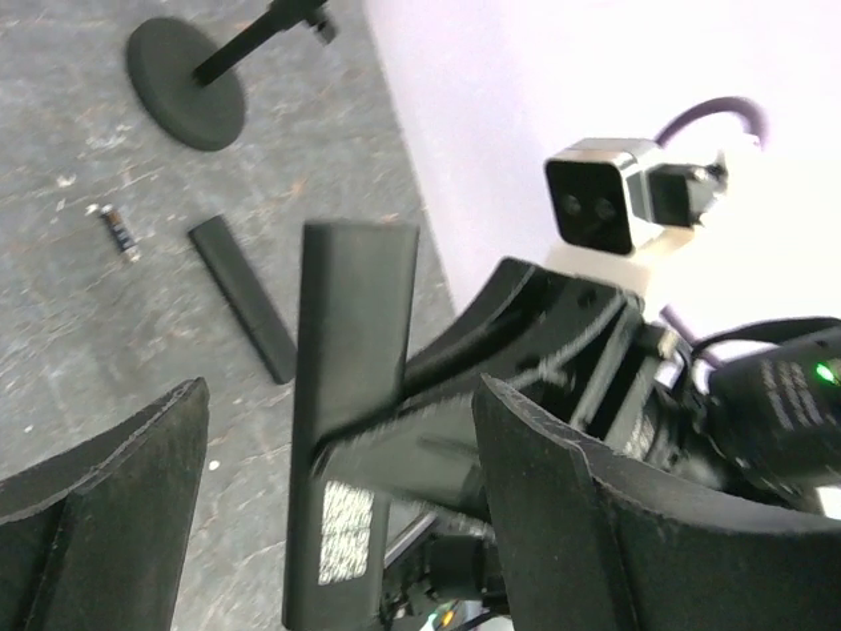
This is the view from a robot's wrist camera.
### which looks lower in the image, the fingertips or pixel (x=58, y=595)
pixel (x=58, y=595)

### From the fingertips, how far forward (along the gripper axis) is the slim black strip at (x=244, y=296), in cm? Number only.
24.2

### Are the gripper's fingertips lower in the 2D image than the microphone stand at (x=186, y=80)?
yes

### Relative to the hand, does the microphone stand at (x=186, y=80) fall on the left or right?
left

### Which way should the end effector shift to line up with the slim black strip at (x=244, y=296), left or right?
left

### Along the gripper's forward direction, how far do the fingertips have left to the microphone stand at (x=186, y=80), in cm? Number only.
37.4

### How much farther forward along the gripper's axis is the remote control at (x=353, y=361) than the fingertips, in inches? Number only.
1.1

